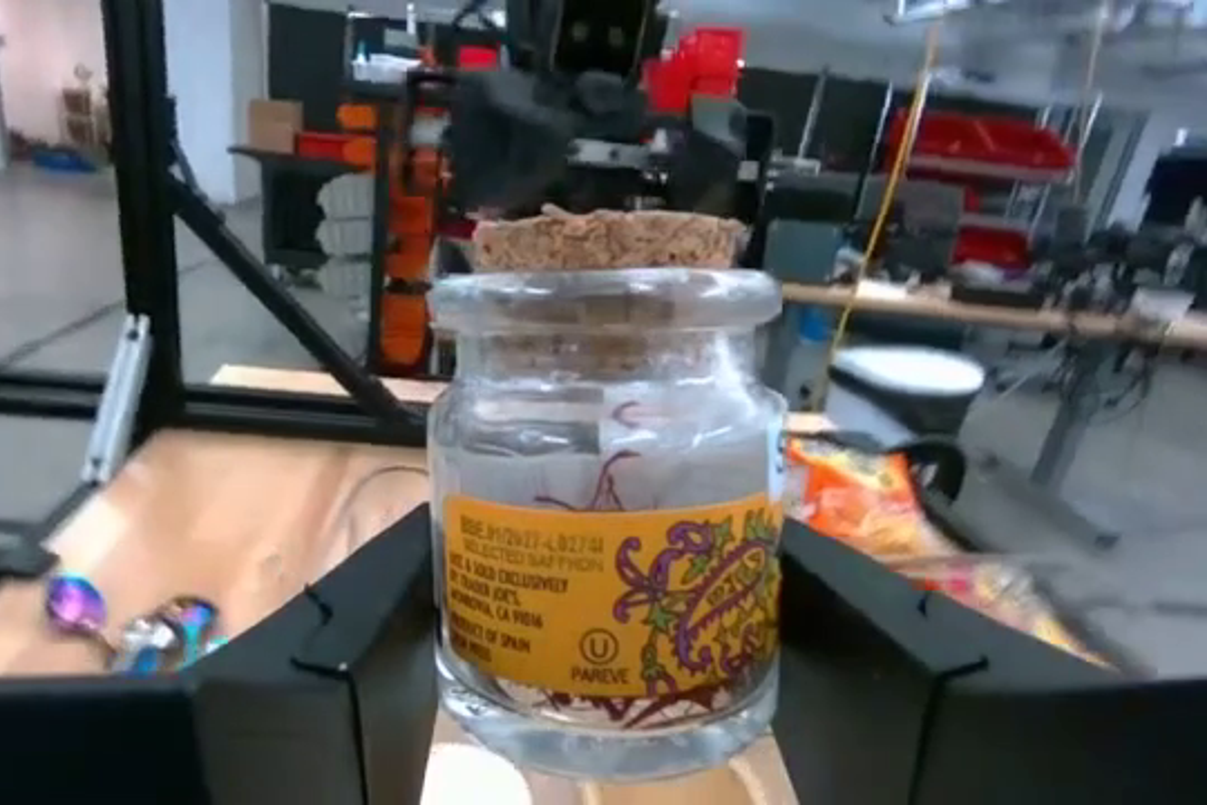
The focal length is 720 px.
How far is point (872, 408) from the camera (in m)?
2.066
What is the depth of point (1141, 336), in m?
2.228
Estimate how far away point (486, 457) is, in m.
0.078
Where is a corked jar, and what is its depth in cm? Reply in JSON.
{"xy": [606, 417], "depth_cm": 7.5}
